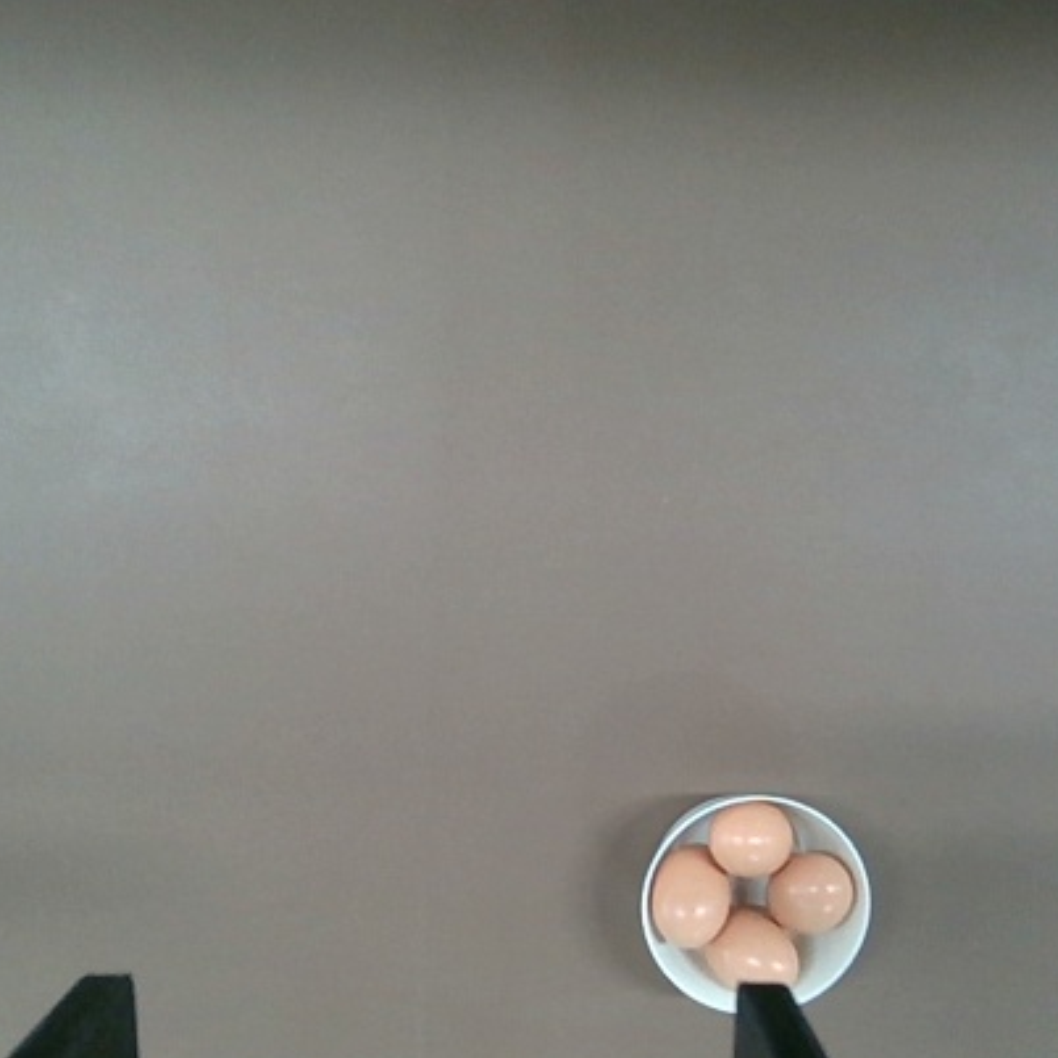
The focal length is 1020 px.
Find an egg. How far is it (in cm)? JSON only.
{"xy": [690, 885], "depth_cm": 52.9}
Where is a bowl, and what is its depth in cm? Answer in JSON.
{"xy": [825, 956], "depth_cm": 53.9}
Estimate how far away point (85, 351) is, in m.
0.55
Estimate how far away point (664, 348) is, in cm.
54.0
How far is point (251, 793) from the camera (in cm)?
57.3
